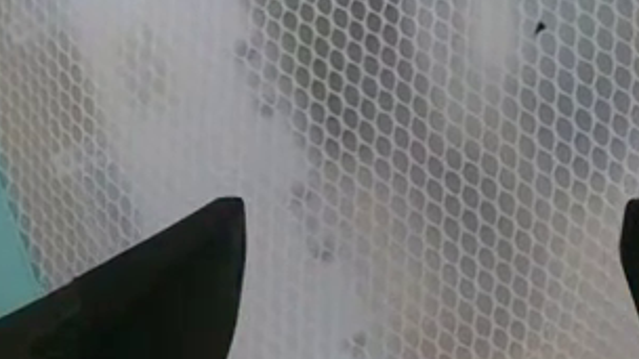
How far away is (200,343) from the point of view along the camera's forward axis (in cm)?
8.6

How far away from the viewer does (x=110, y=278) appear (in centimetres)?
7.6

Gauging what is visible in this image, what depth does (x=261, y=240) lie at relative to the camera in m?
0.16

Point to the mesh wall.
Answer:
(478, 43)

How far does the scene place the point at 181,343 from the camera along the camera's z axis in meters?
0.08

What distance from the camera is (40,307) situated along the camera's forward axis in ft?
0.23
